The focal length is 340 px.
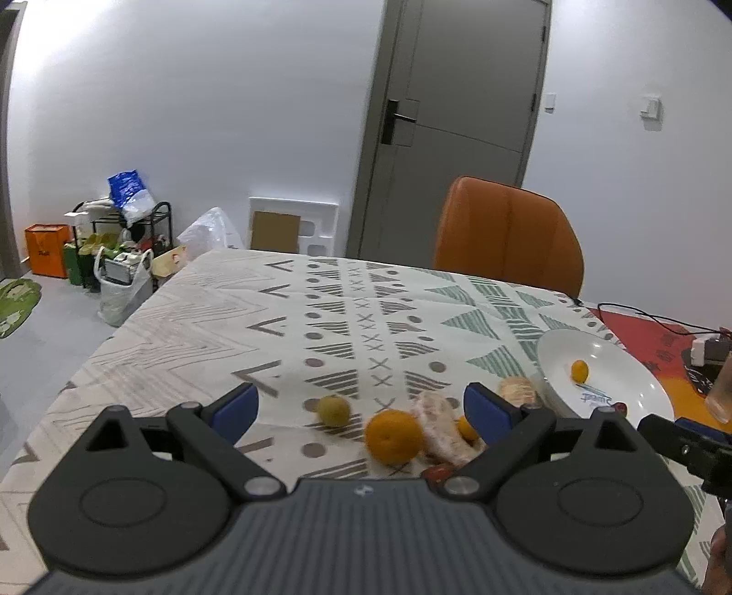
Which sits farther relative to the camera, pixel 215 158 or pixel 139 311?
pixel 215 158

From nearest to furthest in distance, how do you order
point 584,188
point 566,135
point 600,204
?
1. point 600,204
2. point 584,188
3. point 566,135

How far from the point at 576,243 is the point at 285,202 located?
1.328 meters

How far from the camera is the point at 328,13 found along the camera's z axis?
3.898 feet

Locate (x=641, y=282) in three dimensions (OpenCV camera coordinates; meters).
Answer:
(0.927, -0.078, 0.851)

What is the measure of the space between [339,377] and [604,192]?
130.6 cm

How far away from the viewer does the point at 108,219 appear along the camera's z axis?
1472 mm

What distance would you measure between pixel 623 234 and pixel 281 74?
163.3 cm

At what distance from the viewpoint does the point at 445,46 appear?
1.291 meters

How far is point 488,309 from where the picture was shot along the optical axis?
47.7 centimetres

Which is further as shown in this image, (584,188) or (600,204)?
(584,188)

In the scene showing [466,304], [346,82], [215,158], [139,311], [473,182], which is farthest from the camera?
[215,158]

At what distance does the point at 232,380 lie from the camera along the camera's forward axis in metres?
0.280

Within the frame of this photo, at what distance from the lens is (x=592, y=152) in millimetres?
1068

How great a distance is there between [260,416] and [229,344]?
0.319 ft

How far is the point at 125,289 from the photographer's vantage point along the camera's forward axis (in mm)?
1324

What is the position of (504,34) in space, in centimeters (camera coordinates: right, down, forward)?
(74.2, -142.2, 123.9)

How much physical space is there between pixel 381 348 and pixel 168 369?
0.215 metres

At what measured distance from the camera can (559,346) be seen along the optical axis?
1.228 feet

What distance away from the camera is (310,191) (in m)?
1.640

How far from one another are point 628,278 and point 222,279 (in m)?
1.214

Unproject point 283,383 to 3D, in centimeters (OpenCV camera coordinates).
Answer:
(-7.0, 6.9, 28.9)

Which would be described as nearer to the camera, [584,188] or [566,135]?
[584,188]
